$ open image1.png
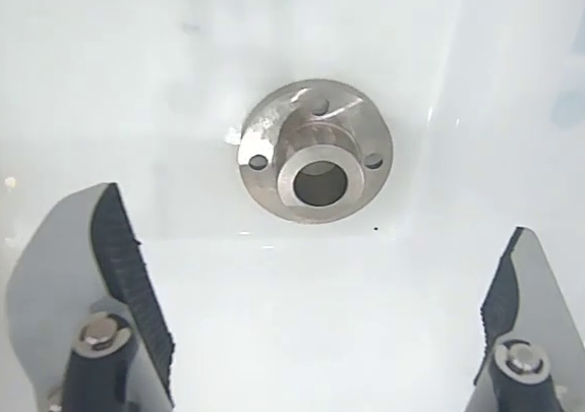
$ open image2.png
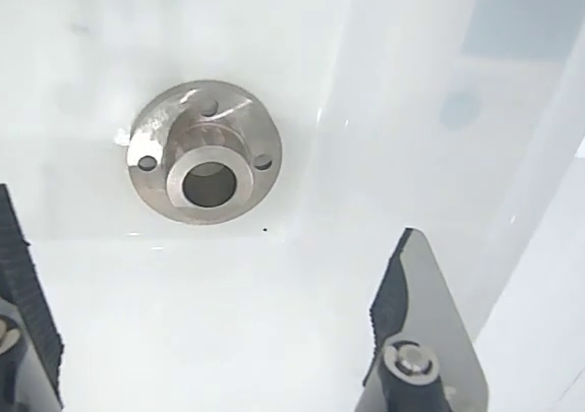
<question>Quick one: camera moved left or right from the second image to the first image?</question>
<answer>left</answer>
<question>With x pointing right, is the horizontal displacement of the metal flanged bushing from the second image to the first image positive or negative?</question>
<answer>positive</answer>
